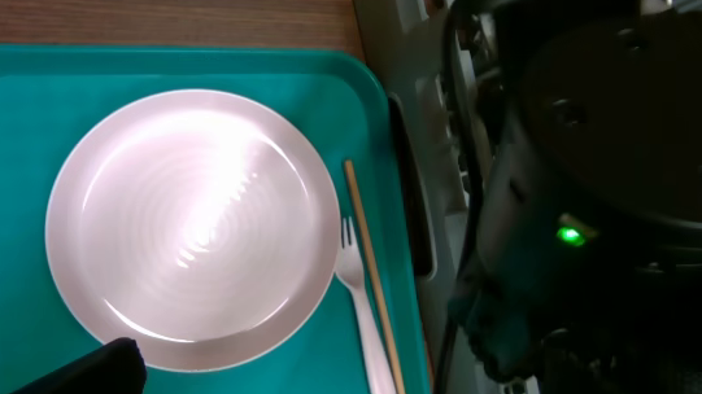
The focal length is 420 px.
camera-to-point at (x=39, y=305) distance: 25.1cm.
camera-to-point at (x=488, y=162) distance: 27.7cm.
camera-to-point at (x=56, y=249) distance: 24.3cm.
